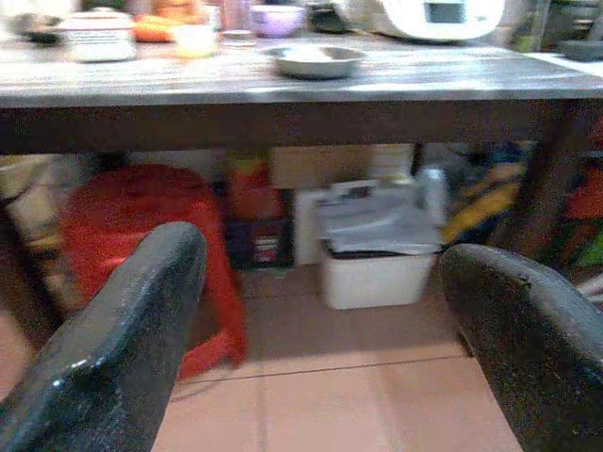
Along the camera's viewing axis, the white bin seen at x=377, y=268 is 101.9 centimeters out.
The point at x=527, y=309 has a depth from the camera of 7.1 centimeters.
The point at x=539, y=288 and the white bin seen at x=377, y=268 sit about 96.5 centimeters from each other.
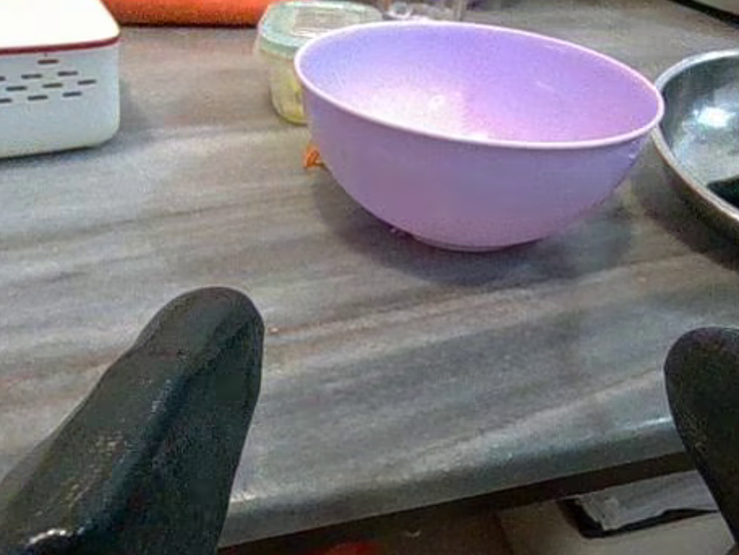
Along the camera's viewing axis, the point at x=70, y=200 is 27.1 centimeters out.
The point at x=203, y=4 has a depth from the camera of 47.0 centimeters.
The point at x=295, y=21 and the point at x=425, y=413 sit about 24.3 centimeters from each other.
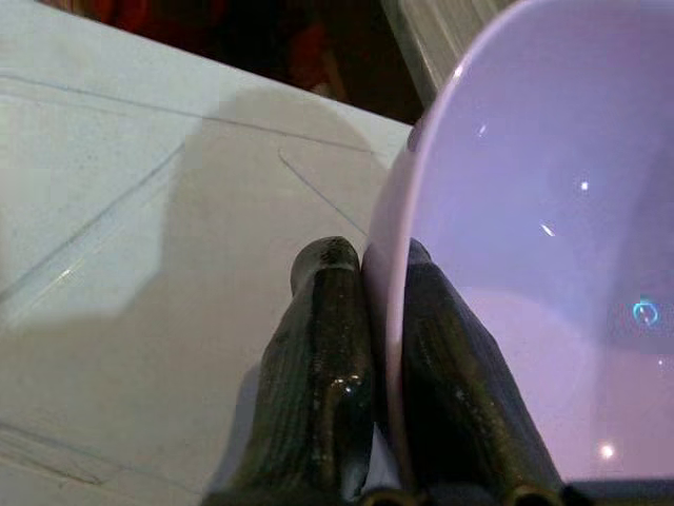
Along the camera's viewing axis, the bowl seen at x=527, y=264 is 13.7 centimeters out.
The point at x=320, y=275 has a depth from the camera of 7.3 centimeters.
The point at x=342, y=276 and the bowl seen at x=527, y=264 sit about 8.8 centimeters from each other.
